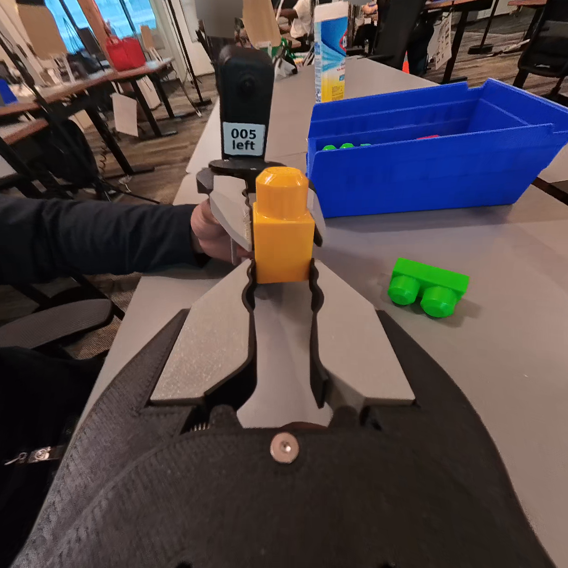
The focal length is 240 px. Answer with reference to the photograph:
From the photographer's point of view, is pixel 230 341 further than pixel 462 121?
No

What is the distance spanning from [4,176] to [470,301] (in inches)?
36.44

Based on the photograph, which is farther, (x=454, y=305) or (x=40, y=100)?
(x=40, y=100)

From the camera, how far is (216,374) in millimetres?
69

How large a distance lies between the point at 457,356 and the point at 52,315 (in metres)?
0.66

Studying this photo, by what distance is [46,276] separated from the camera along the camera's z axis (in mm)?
351

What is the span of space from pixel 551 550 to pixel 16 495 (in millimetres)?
444

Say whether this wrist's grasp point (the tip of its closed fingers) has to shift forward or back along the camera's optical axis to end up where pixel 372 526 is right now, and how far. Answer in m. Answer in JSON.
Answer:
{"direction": "back", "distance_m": 0.113}

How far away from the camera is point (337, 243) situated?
0.32 metres

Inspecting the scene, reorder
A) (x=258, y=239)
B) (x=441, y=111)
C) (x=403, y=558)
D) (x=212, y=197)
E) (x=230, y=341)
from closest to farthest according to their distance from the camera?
(x=403, y=558)
(x=230, y=341)
(x=258, y=239)
(x=212, y=197)
(x=441, y=111)

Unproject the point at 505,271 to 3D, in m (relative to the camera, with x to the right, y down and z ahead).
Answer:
(0.240, -0.014, 0.258)

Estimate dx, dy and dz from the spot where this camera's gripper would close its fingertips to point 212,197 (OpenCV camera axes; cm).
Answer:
(-4.9, -4.5, 1.2)

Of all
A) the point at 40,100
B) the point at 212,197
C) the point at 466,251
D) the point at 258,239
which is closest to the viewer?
the point at 258,239

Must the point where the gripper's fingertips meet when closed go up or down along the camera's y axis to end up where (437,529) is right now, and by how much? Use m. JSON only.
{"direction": "down", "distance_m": 0.055}

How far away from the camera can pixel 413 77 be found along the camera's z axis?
2.752ft

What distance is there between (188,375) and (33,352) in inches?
18.79

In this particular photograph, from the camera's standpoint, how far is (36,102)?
139.6 cm

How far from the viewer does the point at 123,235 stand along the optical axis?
31.2cm

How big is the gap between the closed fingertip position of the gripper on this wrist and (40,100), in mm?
2076

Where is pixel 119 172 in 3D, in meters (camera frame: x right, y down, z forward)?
(-1.901, -1.281, 2.747)

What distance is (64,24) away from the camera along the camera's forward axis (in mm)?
3838

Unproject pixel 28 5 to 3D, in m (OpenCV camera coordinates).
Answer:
(-1.528, -1.666, 1.425)

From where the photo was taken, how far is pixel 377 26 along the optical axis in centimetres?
326.8

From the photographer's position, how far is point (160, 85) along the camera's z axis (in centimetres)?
373.1

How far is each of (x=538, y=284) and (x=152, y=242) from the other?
17.24 inches

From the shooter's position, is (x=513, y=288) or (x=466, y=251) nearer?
(x=513, y=288)

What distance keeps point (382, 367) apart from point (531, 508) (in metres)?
0.18
